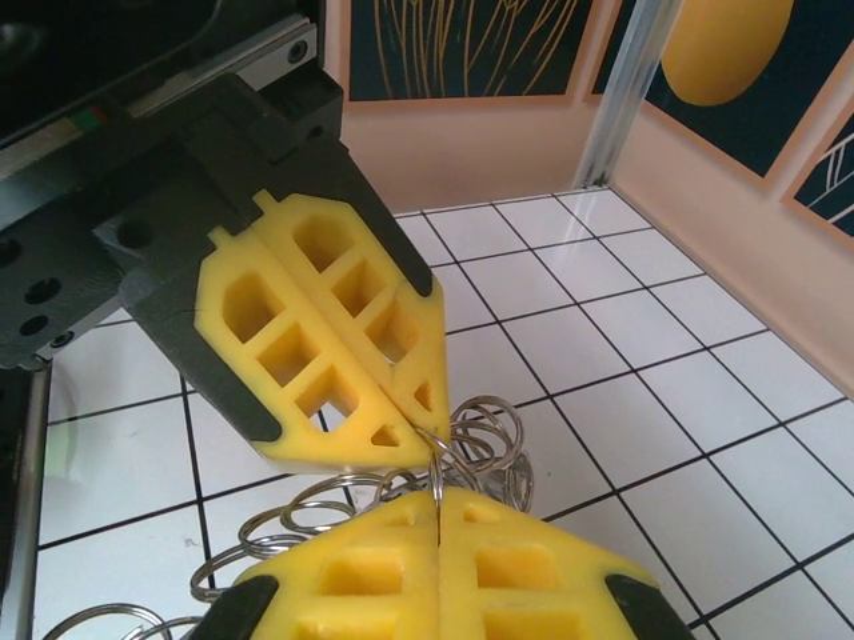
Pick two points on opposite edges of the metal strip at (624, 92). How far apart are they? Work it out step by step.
Actual size ≈ 5.5 cm
Edge pixels: (606, 86), (642, 99)
Apparent size = sqrt((642 - 606)^2 + (99 - 86)^2) = 38 px
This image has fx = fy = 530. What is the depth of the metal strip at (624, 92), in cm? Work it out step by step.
Distance = focal length * actual size / apparent size = 530 * 5.5 / 38 = 76.7 cm
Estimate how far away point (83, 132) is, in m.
0.093
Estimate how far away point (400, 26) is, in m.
0.581
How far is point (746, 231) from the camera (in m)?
0.637
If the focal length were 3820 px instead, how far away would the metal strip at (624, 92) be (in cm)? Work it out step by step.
Distance = focal length * actual size / apparent size = 3820 * 5.5 / 38 = 552.9 cm
